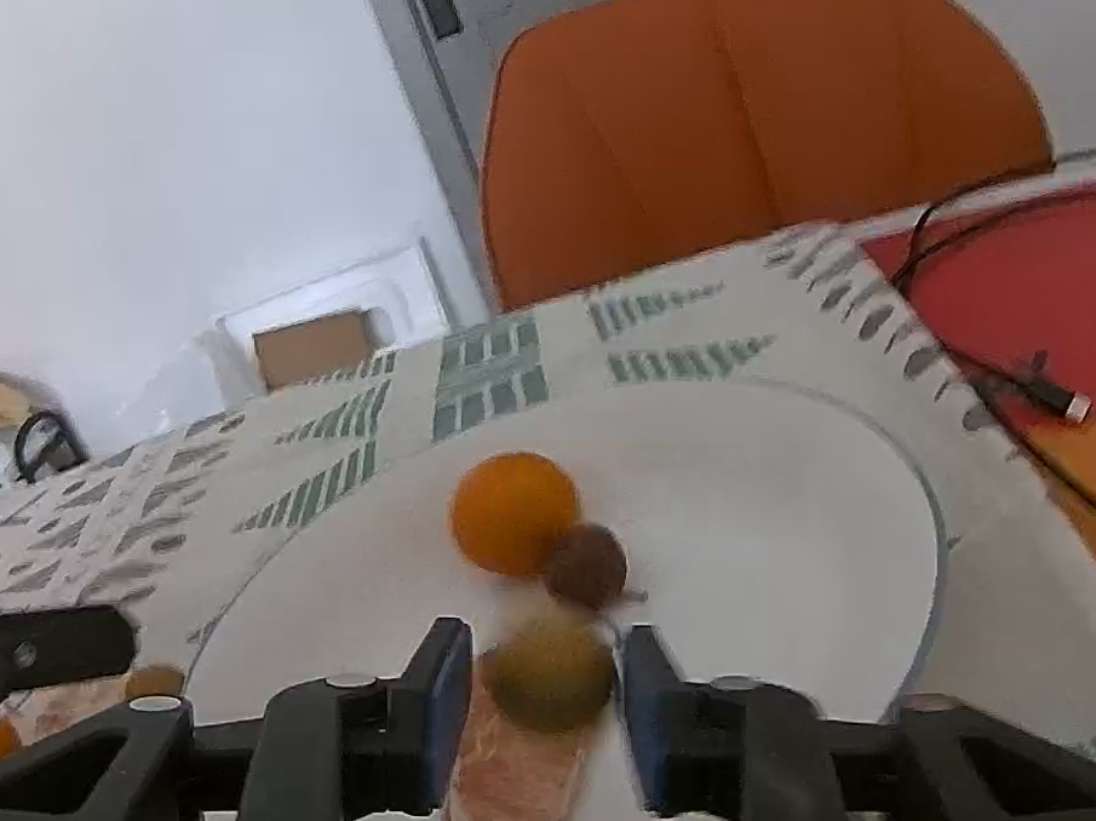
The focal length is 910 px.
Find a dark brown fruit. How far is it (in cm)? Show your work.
Position in the image: (586, 568)
Edges: (575, 603), (605, 528)
Size in pixels = √((605 − 575)² + (603 − 528)²) = 81 px
Real size ≈ 2.4 cm
Depth = focal length × real size / size in pixels = 910 × 2.4 / 81 = 27.0 cm
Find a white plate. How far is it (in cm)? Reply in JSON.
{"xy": [781, 535], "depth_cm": 25.0}
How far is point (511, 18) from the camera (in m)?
1.557
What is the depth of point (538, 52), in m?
0.728
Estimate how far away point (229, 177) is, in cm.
168.0
